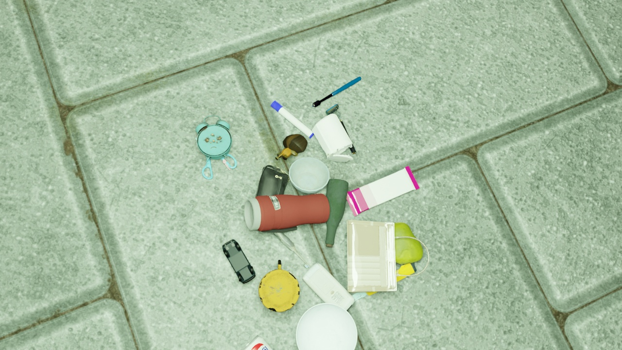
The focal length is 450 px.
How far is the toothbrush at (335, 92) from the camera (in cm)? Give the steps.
Edge pixels: (312, 106), (361, 77)
Physical span parallel to the image plane ≈ 16.0 cm
Apparent span = √((361 - 312)² + (106 - 77)²) = 57 px
Depth = focal length · physical span / apparent span = 450 · 16.0 / 57 = 126.3 cm
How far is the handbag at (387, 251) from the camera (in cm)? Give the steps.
Edge pixels: (346, 256), (422, 256)
Physical span parallel to the image plane ≈ 18.7 cm
Apparent span = 422 - 346 = 76 px
Depth = focal length · physical span / apparent span = 450 · 18.7 / 76 = 110.7 cm
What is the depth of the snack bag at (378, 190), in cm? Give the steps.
Edge pixels: (348, 204), (414, 176)
Physical span parallel to the image plane ≈ 19.1 cm
Apparent span = √((414 - 348)² + (204 - 176)²) = 72 px
Depth = focal length · physical span / apparent span = 450 · 19.1 / 72 = 119.4 cm
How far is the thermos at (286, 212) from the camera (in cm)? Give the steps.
Edge pixels: (244, 214), (329, 209)
Physical span parallel to the image plane ≈ 21.2 cm
Apparent span = √((329 - 244)² + (214 - 209)²) = 85 px
Depth = focal length · physical span / apparent span = 450 · 21.2 / 85 = 112.2 cm
